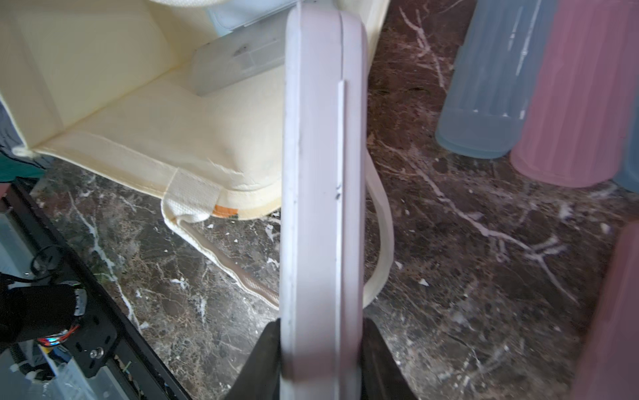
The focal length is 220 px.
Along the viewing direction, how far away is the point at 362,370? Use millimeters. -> The depth is 73 millimeters.
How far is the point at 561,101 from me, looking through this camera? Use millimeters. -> Roughly 220 millimeters.
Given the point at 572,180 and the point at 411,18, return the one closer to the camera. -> Should be the point at 572,180.
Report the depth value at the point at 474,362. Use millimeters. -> Somewhere near 209 millimeters.
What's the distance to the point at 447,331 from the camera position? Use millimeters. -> Depth: 220 millimeters.
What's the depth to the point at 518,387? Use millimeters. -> It's about 198 millimeters away.
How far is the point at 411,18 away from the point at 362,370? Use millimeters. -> roughly 380 millimeters
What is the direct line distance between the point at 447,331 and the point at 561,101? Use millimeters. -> That's roughly 239 millimeters.
